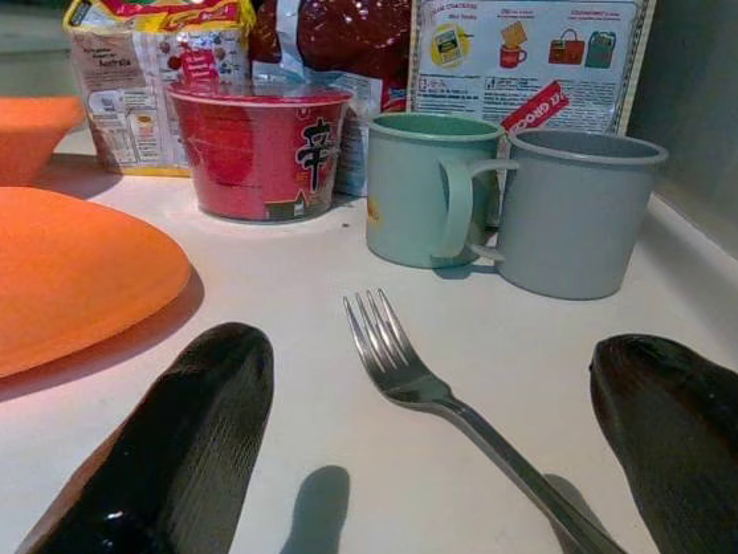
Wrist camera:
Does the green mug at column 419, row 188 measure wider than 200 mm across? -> nope
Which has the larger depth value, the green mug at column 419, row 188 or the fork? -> the green mug
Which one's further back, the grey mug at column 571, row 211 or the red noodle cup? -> the red noodle cup
